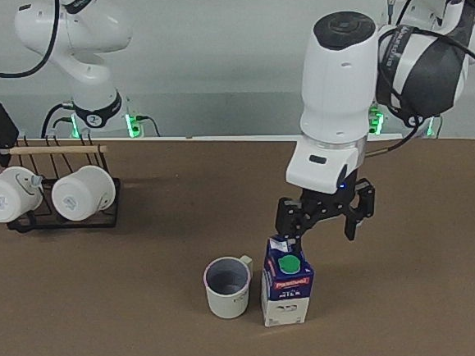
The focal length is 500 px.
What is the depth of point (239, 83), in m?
1.860
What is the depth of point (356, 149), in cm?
62.7
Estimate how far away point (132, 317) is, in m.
0.961
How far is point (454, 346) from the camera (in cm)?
93.8
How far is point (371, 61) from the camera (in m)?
0.558
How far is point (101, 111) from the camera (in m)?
1.261
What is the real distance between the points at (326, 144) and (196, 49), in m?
1.273
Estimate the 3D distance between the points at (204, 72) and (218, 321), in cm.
114.7
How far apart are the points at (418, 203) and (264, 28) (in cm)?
89.8
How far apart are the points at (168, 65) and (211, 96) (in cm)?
20.3
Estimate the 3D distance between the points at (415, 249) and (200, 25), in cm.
107.3
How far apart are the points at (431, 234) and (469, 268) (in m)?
0.105
